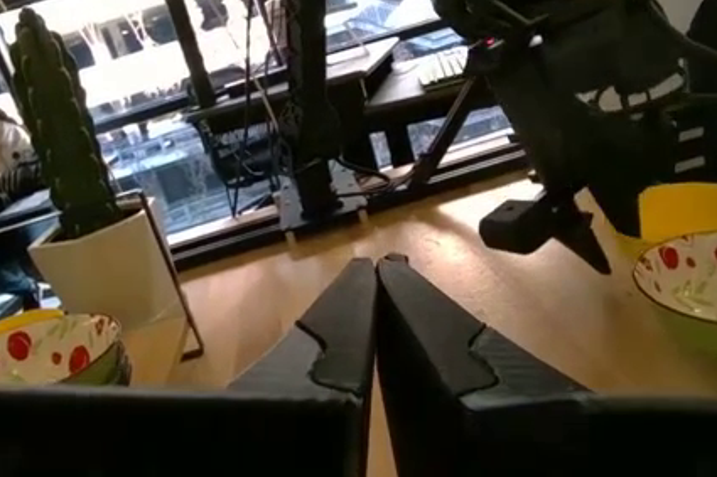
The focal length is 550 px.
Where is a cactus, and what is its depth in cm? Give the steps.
Pixel: (46, 88)
Edge pixels: (29, 130), (87, 112)
Size in pixels = sqrt((87 - 29)^2 + (130 - 112)^2) = 61 px
Real size ≈ 5.9 cm
Distance from the camera = focal length * real size / size in pixels = 550 * 5.9 / 61 = 53.2 cm
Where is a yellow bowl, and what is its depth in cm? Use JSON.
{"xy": [684, 209], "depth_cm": 49.4}
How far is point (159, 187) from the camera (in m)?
3.387
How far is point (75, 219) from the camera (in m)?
0.587
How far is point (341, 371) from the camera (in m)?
0.061
